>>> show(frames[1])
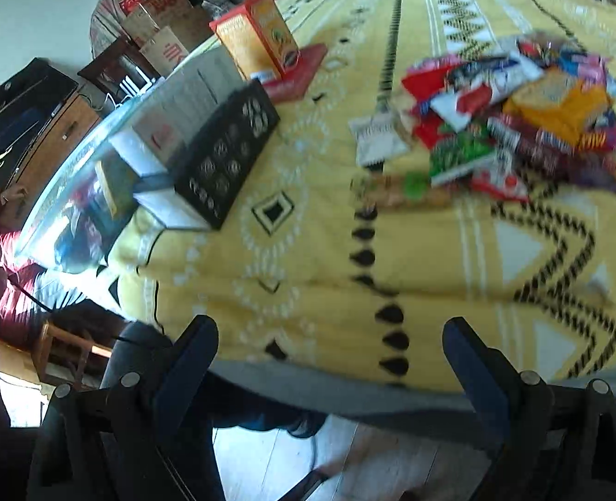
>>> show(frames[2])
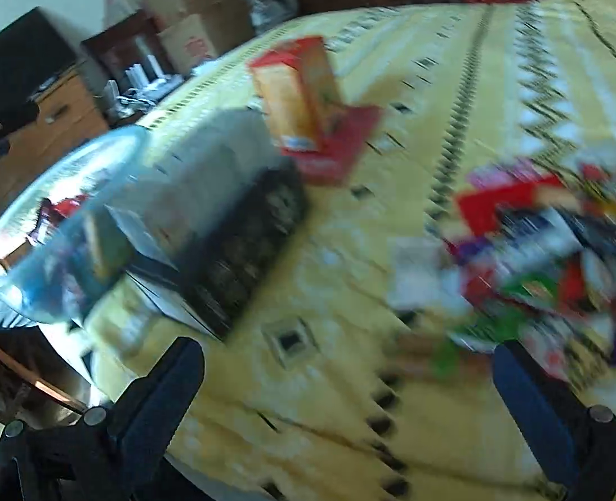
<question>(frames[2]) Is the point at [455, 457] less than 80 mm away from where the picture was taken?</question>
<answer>no</answer>
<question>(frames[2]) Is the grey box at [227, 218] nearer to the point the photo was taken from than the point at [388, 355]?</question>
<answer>no</answer>
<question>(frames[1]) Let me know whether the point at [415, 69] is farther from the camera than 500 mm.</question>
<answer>no</answer>
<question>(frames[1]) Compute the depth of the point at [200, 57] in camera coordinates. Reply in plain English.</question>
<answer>It's 255 mm away.</answer>
